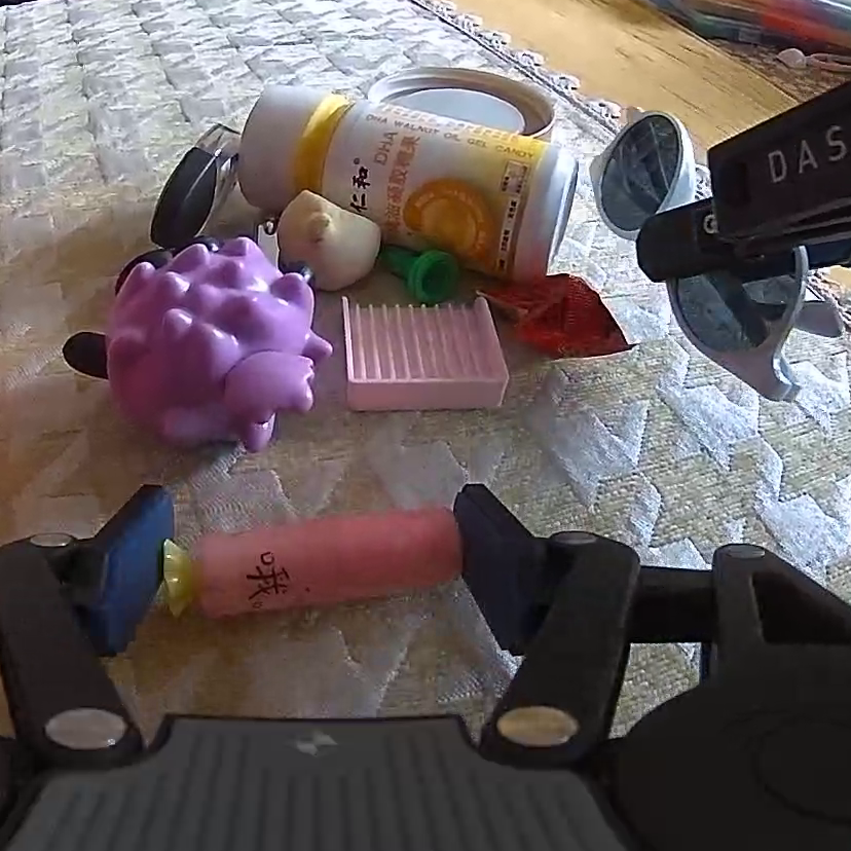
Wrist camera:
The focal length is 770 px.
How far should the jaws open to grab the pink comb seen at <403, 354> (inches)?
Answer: 1.7 in
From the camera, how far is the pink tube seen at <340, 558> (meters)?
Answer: 0.144 m
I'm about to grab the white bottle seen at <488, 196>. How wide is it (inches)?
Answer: 1.7 in
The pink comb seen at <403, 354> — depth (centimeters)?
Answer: 21.1 cm
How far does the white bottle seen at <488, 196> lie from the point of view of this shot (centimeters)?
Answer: 21.9 cm
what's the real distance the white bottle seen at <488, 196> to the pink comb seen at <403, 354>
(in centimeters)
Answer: 5.3 cm
